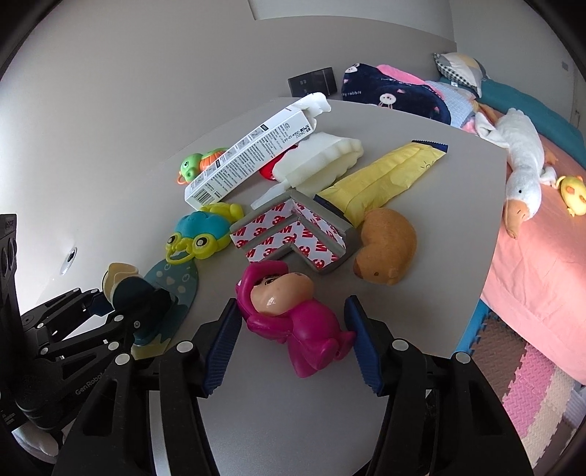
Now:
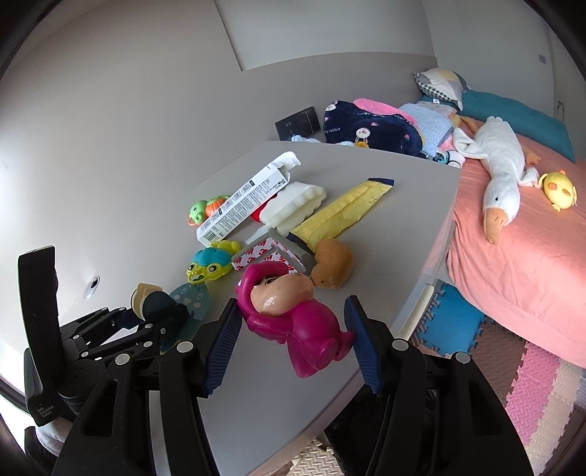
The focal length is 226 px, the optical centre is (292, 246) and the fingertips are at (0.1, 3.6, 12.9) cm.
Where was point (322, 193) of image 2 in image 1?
[359, 148]
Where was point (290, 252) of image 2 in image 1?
[323, 223]
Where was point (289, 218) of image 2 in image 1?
[315, 176]
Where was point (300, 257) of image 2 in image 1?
[343, 231]
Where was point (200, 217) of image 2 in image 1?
[191, 173]
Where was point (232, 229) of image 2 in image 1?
[233, 187]
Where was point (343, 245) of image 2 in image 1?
[404, 219]
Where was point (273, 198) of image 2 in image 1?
[292, 149]
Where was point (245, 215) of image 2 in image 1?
[252, 169]
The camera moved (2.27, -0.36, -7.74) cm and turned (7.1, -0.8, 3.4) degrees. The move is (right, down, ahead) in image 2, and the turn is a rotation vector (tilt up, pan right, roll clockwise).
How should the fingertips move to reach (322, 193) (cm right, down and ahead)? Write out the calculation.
Match in image 1: (359, 148)
Lens distortion: too large to triangulate
Depth by eye ≈ 27.3 cm
Right of the camera ≈ 3.6 cm
Down from the camera ≈ -6.6 cm
Offset = (right, down, depth) - fingertips = (3.6, -6.6, 27.3) - (0.1, 3.6, 12.9) = (3.5, -10.2, 14.4) cm
Between the fingers? no
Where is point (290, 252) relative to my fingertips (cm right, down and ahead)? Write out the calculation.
Match in image 1: (323, 223)
Lens distortion: small
Without the rotation = (323, 223) rotated by (-7.1, 0.8, -3.4) degrees = (325, 249)
Parallax in x = 325 - 290 = 35 px
Pixels from centre = 325 - 292 = 33 px
Depth = (focal length * move right - pixels from centre * move ahead) / parallax = (226 * 2.27 - 33 * (-7.74)) / 35 = (513.02 - (-255.42)) / 35 = 768.44 / 35 = 22.0 cm
Right of the camera = (x - centre x) * depth / focal length = (290 - 292) * 22.0 / 226 = -0.2 cm
Down from the camera = (y - centre y) * depth / focal length = (252 - 246) * 22.0 / 226 = 0.6 cm
Offset = (right, down, depth) - fingertips = (-0.2, 0.6, 22.0) - (0.1, 3.6, 12.9) = (-0.3, -3.0, 9.1) cm
Between the fingers? no
